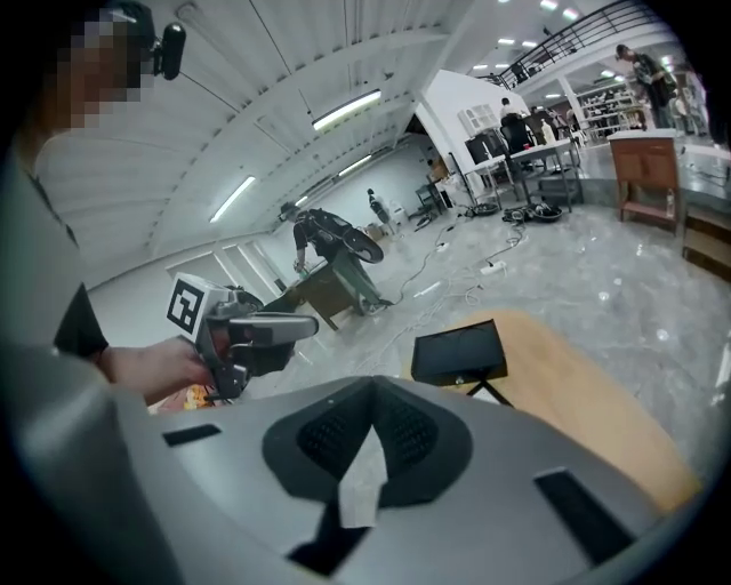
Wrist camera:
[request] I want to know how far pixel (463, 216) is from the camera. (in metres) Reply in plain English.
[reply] Looking through the camera, pixel (463, 216) is about 2.996 metres away.
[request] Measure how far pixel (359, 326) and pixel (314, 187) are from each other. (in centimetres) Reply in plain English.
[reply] The vector from pixel (359, 326) to pixel (314, 187) has a length of 483.8 centimetres.
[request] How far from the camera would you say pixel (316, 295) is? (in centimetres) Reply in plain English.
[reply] The camera sees pixel (316, 295) at a depth of 187.4 centimetres.
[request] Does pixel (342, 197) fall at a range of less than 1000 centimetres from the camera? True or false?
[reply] true
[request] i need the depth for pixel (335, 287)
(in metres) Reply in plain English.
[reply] Seen from the camera, pixel (335, 287) lies at a depth of 1.856 metres.
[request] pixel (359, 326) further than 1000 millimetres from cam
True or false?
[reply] true
